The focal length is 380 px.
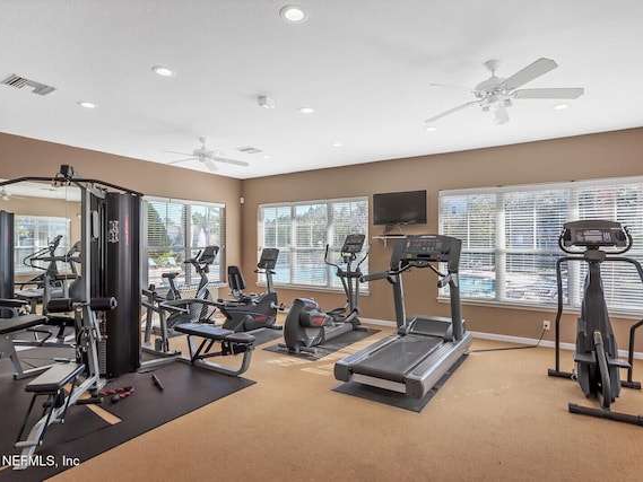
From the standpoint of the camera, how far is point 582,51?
270cm

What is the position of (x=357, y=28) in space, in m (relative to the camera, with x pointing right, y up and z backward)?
(0.23, 1.36, -2.42)

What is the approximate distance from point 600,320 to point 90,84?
4867mm

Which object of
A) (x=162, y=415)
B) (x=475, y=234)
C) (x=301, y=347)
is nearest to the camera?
(x=162, y=415)

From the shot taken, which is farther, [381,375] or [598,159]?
[598,159]

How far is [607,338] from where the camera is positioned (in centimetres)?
324

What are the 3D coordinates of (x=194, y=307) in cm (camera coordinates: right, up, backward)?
(-194, -102, -576)

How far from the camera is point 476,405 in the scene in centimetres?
318

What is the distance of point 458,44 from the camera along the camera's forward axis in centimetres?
260

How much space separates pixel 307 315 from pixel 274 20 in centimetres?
317

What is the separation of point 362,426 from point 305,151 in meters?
4.01

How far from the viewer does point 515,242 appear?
5.25 metres

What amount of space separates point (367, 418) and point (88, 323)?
2350 mm

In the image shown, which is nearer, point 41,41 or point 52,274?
point 41,41

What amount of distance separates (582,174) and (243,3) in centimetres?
460

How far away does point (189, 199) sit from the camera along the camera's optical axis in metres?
6.95

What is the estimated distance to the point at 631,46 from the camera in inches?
104

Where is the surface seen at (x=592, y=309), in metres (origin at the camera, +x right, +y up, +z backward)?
(2.40, -0.61, -3.36)

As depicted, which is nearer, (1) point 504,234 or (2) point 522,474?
(2) point 522,474

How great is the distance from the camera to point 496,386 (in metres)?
3.60

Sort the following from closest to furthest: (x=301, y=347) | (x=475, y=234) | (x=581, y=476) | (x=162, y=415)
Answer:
(x=581, y=476) → (x=162, y=415) → (x=301, y=347) → (x=475, y=234)

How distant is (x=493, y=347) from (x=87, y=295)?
466cm

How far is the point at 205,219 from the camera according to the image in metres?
7.30
